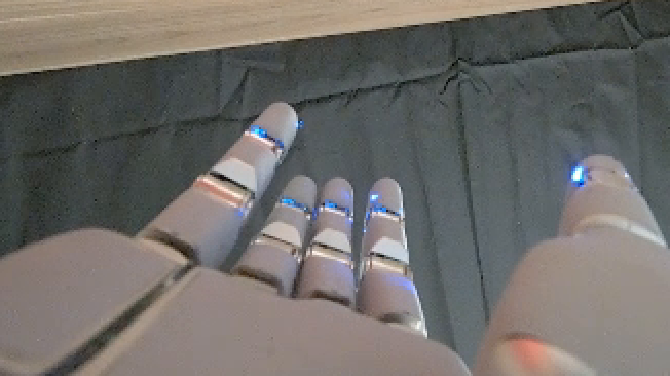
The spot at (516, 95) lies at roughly 33 inches from the camera.
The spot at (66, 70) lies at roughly 29 inches from the camera.
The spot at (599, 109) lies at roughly 34 inches from the camera.
